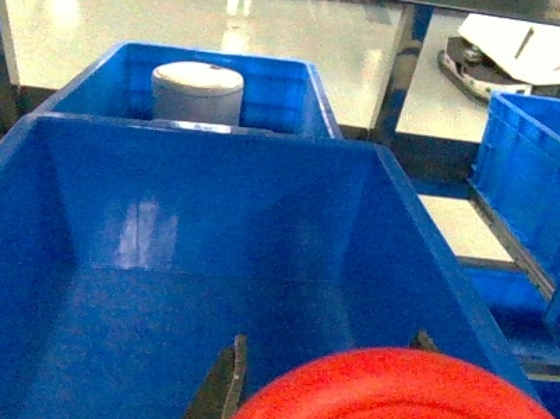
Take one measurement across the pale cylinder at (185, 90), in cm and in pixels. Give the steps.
Real size ~ 13.4 cm
Endpoints: (152, 88), (241, 96)
Apparent size = sqrt((241 - 152)**2 + (96 - 88)**2) = 89 px
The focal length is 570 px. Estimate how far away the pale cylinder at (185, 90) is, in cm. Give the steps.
Distance from the camera = focal length * real size / apparent size = 570 * 13.4 / 89 = 85.8 cm
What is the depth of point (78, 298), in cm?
57.0
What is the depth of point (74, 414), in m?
0.46
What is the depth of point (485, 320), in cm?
34.6
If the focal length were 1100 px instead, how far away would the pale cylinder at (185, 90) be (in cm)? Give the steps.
Distance from the camera = focal length * real size / apparent size = 1100 * 13.4 / 89 = 165.6 cm
